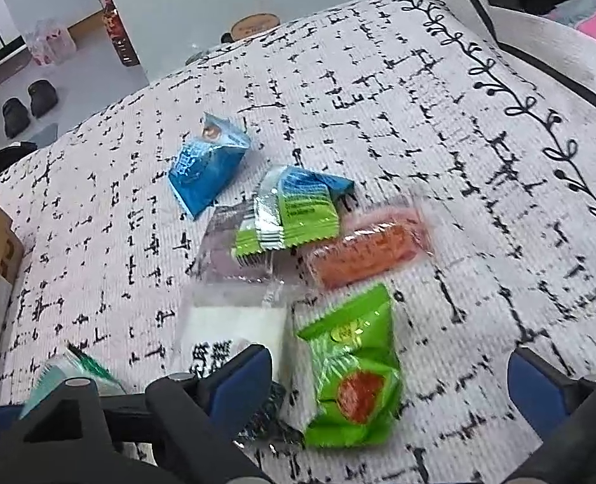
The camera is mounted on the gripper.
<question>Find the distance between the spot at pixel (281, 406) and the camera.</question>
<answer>18.8 centimetres.</answer>
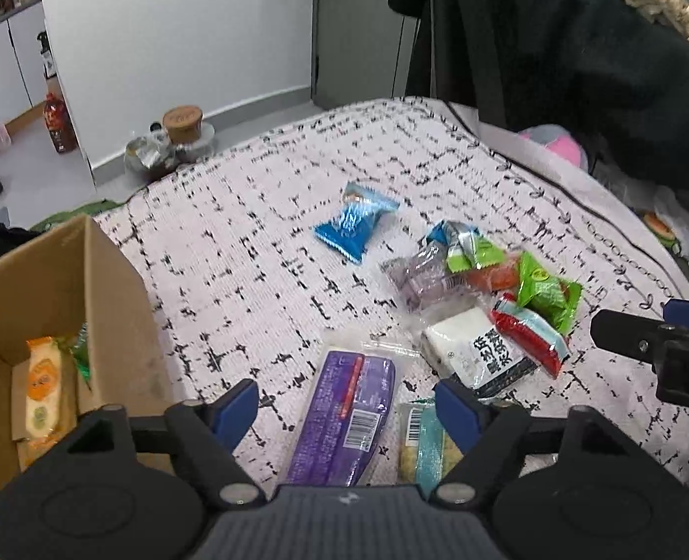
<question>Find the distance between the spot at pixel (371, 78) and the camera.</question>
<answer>114.3 centimetres.</answer>
